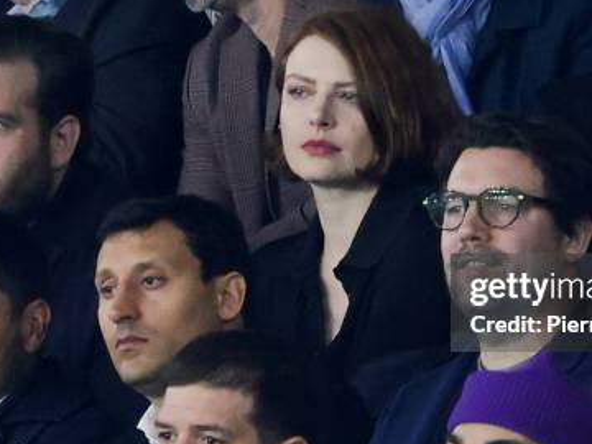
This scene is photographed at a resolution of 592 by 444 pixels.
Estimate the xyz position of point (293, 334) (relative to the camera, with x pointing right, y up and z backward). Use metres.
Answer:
(-0.01, -0.25, -18.11)

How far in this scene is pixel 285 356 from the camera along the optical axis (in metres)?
17.4

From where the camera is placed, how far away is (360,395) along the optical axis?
57.8 ft

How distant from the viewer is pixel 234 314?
1825 cm

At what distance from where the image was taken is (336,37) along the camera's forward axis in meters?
18.1

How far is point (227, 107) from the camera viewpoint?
63.4 ft

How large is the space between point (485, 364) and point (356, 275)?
2.92 ft

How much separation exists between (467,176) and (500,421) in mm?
868

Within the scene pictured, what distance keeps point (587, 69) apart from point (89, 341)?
1.42 metres

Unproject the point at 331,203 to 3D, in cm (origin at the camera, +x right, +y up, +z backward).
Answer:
(8, 4, -1811)

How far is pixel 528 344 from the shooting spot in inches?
666

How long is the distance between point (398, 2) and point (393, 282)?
1.32m

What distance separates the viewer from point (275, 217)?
1916 centimetres

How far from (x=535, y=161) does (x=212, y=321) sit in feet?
4.19

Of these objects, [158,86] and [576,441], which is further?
[158,86]

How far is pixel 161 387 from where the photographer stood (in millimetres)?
18083

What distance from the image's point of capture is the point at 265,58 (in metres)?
19.3

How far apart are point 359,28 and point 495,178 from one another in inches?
38.1

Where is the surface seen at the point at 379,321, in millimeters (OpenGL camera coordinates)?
(183, -220, -17844)
